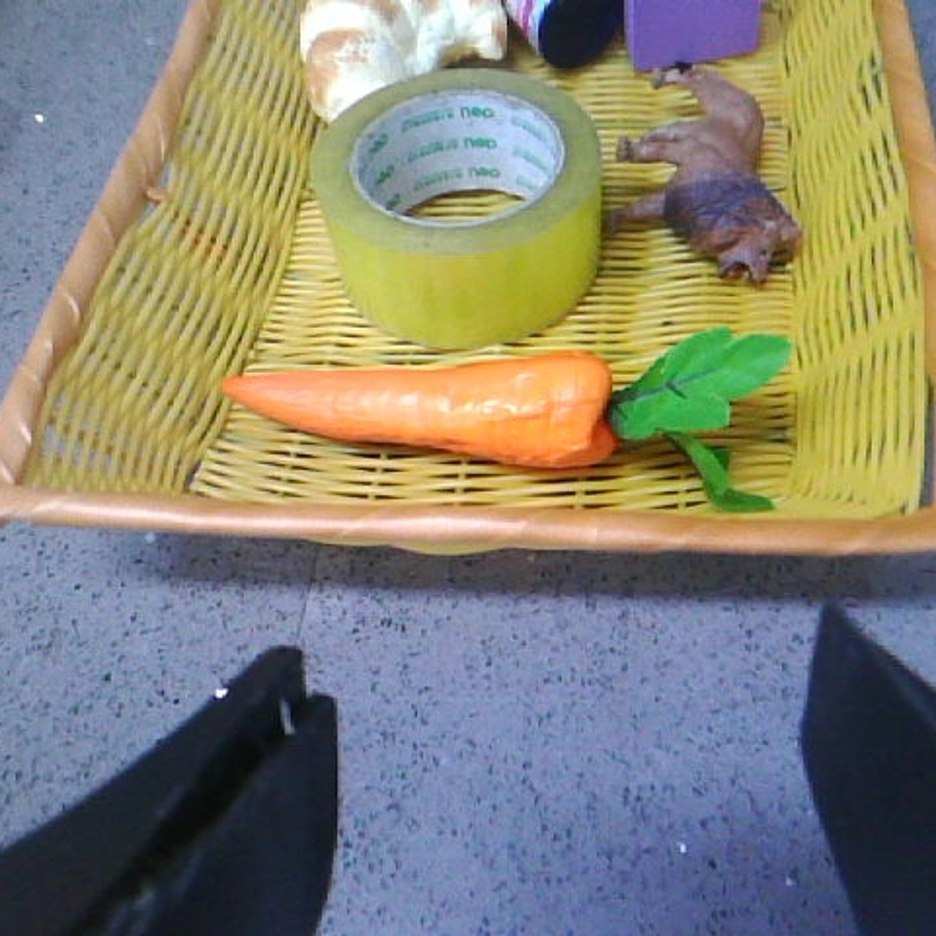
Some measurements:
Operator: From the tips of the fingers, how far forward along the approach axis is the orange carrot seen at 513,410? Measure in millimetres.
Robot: 195 millimetres
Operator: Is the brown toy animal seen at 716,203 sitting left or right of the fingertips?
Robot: right
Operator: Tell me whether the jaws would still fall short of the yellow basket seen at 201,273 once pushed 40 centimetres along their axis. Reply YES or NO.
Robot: NO
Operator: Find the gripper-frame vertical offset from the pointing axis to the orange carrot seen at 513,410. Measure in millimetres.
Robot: down: 27 millimetres
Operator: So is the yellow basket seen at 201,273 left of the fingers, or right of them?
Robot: left
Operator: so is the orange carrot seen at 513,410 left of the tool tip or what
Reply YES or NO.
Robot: YES
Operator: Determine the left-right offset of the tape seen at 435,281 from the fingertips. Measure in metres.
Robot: left: 0.044 metres
